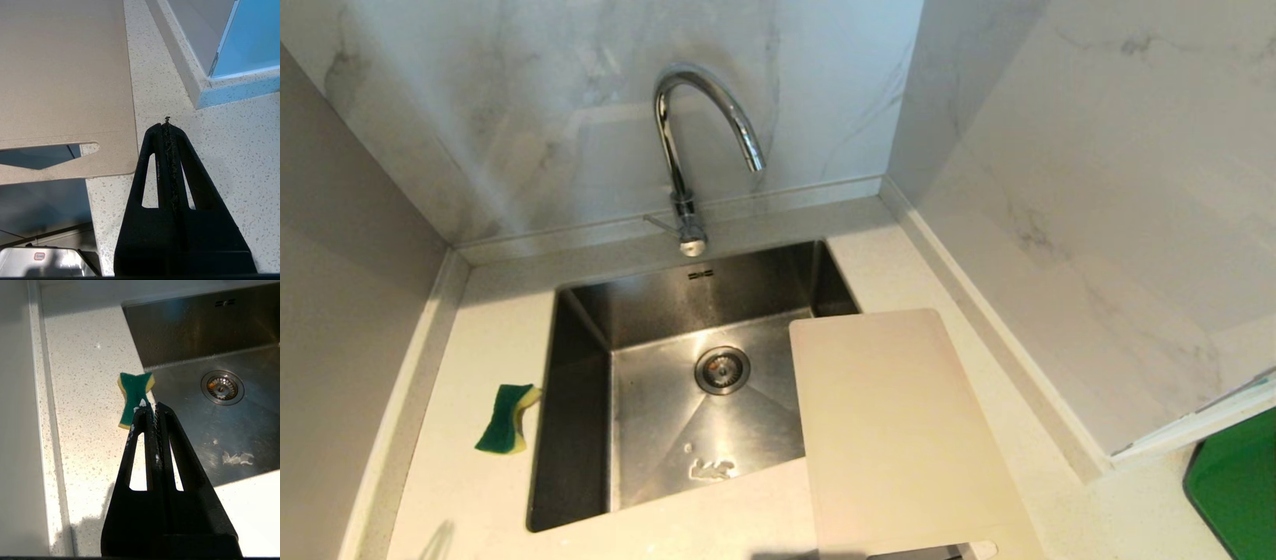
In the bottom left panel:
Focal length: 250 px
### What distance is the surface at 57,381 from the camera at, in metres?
0.414 metres

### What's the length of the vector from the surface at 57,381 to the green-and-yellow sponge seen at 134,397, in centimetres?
13.6 centimetres

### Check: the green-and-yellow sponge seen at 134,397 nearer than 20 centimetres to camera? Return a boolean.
False

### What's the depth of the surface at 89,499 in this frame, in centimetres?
32.2 centimetres

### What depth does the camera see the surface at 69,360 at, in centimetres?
43.5 centimetres

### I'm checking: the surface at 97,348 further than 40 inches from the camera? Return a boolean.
False

